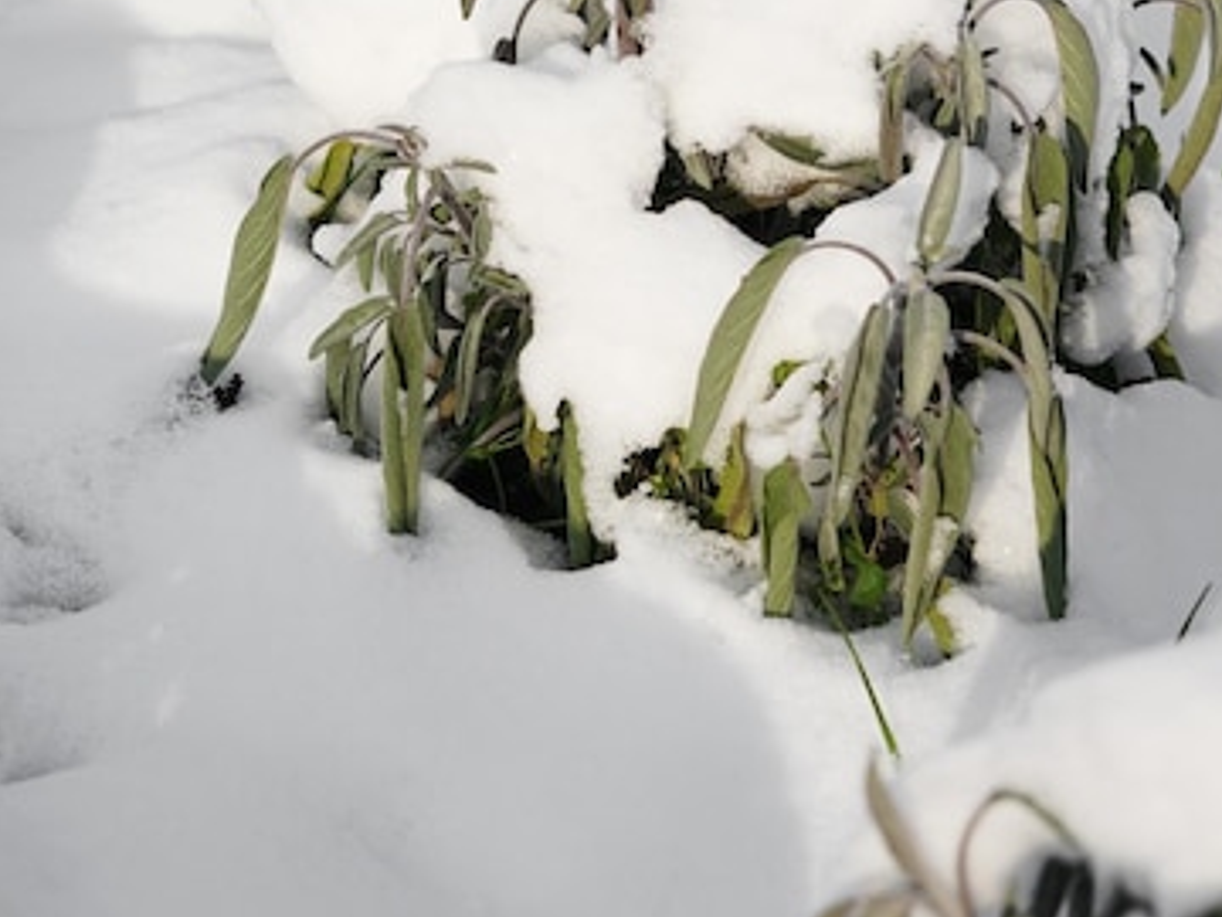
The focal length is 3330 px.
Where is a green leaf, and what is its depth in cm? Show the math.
Pixel: (1043, 443)
Edge pixels: (1023, 290), (1060, 616)
Span in pixels = √((1060 - 1023)² + (616 - 290)²) = 328 px
Actual span ≈ 9.5 cm
Distance from the camera = focal length · actual span / span in pixels = 3330 · 9.5 / 328 = 96.4 cm
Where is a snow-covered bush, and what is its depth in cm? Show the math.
Pixel: (731, 188)
Edge pixels: (283, 56), (1169, 300)
Span in pixels = √((1169 - 283)² + (300 - 56)²) = 919 px
Actual span ≈ 28.0 cm
Distance from the camera = focal length · actual span / span in pixels = 3330 · 28.0 / 919 = 101.5 cm
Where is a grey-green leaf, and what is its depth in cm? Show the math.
Pixel: (249, 270)
Edge pixels: (208, 385), (286, 157)
Span in pixels = √((286 - 208)² + (385 - 157)²) = 241 px
Actual span ≈ 7.3 cm
Distance from the camera = focal length · actual span / span in pixels = 3330 · 7.3 / 241 = 100.9 cm
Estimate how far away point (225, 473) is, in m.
1.03
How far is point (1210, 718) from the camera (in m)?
0.76
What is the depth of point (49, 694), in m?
0.96
